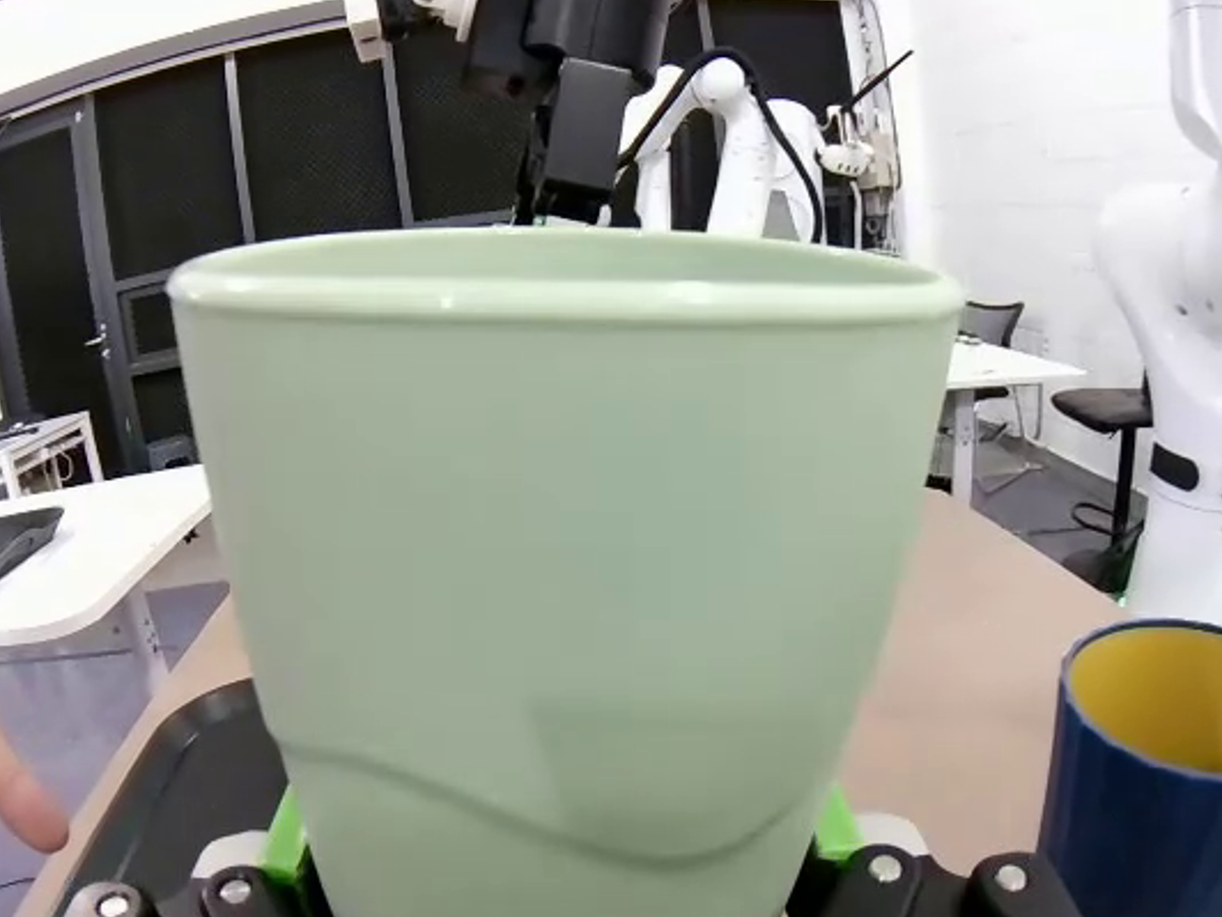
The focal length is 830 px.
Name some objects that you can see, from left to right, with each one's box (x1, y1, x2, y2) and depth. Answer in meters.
- black office chair: [960, 301, 1024, 402], 3.349 m
- black stool: [1052, 379, 1153, 545], 2.228 m

